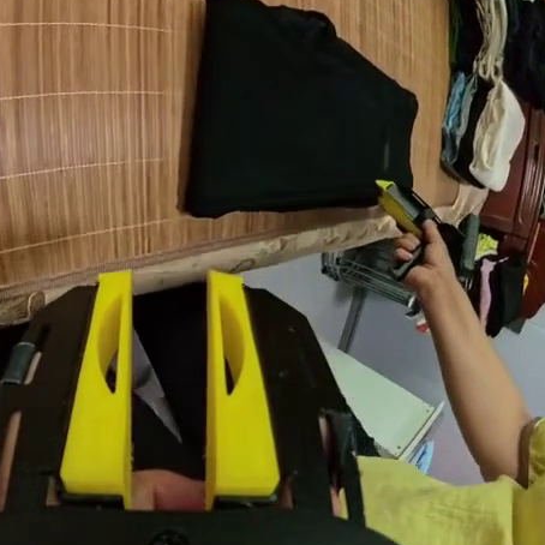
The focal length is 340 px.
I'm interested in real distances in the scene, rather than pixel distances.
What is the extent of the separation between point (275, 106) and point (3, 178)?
0.310 metres

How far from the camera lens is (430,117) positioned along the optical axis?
2.808 ft

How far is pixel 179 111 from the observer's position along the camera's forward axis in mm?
315

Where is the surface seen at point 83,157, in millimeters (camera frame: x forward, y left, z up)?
(259, 163, 106)

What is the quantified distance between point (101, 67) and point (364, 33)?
0.501 m

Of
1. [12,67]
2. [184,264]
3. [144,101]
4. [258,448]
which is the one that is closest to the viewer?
[258,448]

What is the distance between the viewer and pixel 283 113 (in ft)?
1.314

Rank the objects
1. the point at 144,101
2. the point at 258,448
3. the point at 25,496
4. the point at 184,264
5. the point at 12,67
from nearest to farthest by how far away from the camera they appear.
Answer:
the point at 25,496
the point at 258,448
the point at 12,67
the point at 144,101
the point at 184,264

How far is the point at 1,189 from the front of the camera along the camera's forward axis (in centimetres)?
21.2

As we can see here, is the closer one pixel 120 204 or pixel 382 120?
pixel 120 204

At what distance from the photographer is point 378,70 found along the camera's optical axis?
0.563 meters

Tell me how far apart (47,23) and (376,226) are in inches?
26.78

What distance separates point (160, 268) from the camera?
0.359 m

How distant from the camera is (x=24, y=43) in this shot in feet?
0.615

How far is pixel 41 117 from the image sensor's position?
22.0cm

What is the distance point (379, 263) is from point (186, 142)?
1.419 meters

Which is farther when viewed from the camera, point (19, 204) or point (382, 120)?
point (382, 120)

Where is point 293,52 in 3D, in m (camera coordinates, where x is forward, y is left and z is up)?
(0.382, -0.043, 0.272)

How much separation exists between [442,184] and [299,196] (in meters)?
0.826

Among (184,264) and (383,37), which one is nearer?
(184,264)

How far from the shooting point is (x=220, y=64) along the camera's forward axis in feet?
1.011

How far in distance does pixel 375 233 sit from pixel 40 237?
651mm

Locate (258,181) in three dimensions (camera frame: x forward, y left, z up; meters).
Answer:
(0.396, 0.013, 0.106)
